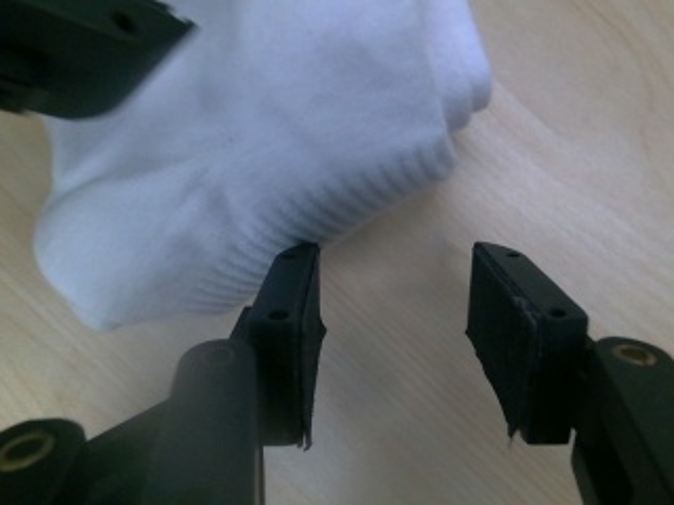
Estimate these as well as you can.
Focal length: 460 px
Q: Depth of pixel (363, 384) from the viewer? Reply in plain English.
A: 13.4 cm or so.
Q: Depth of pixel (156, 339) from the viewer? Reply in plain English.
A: 14.5 cm or so.
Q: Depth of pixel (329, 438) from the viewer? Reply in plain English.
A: 13.7 cm or so.
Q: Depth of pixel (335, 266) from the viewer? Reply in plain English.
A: 13.3 cm or so.
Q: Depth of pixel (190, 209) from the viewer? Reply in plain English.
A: 10.4 cm or so.
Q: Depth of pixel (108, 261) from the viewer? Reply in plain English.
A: 10.6 cm or so.
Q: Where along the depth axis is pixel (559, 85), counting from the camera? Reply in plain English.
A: About 11.9 cm.
